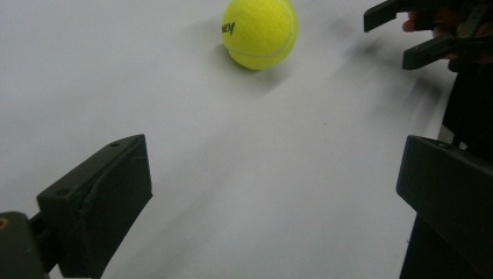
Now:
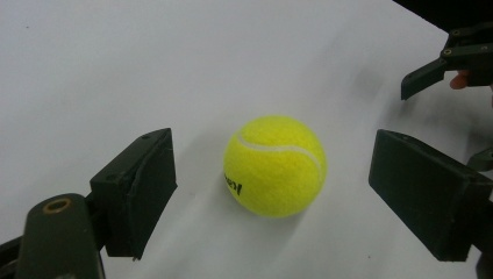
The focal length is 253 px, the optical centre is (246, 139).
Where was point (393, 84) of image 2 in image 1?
[362, 34]
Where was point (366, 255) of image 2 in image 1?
[323, 122]
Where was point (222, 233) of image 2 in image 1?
[213, 78]
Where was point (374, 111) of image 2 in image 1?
[344, 45]
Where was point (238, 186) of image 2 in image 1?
[232, 25]
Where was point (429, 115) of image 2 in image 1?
[388, 60]
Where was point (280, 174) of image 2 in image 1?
[264, 11]
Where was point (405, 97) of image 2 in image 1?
[367, 29]
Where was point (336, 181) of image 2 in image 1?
[306, 76]
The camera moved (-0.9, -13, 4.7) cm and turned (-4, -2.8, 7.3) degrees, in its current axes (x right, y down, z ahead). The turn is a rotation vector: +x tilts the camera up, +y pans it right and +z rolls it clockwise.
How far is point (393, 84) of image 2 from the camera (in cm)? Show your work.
Match in image 1: (362, 34)
Lens distortion: small
Without the rotation = (362, 34) rotated by (4, 2.8, -7.3) degrees = (365, -6)
Shift in y = -6 - 84 = -90 px
Pixels from centre = -6 - 139 = -145 px
Depth = (focal length * move down - pixels from centre * move ahead) / shift = (253 * (-13) - (-145) * 4.7) / (-90) = (-3289 - (-681.5)) / (-90) = -2607.5 / (-90) = 29.0 cm
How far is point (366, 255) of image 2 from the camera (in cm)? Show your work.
Match in image 1: (323, 122)
Lens distortion: small
Without the rotation = (323, 122) rotated by (4, 2.8, -7.3) degrees = (333, 93)
Shift in y = 93 - 255 = -162 px
Pixels from centre = 93 - 139 = -46 px
Depth = (focal length * move down - pixels from centre * move ahead) / shift = (253 * (-13) - (-46) * 4.7) / (-162) = (-3289 - (-216.2)) / (-162) = -3072.8 / (-162) = 19.0 cm
